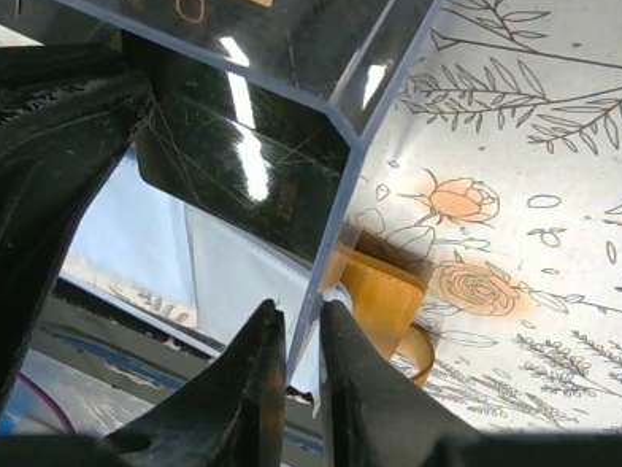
**How far away does the surface at (259,27) sit from the point where this was shot in mm? Roughly is fine.**
101 mm

**How far away does the surface at (470,272) sit from the point where this was shot in mm? Roughly is fine.**
201 mm

**How far away does the surface at (286,56) sit from the point where this was shot in mm? Roughly is fine.**
100 mm

**How far away does the surface at (287,65) sit from the point where this was shot in mm? Roughly is fine.**
99 mm

